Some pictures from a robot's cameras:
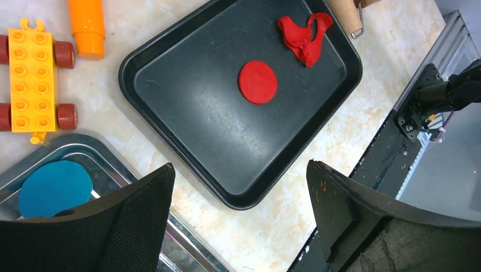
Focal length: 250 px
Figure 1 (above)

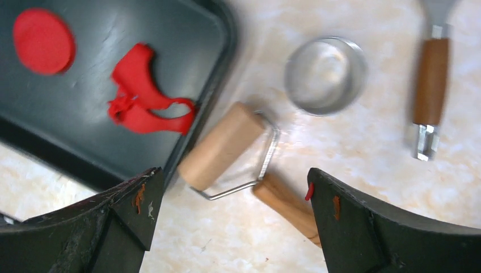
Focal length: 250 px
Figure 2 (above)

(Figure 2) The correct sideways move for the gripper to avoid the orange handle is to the left.
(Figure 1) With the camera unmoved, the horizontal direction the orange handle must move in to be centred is right.
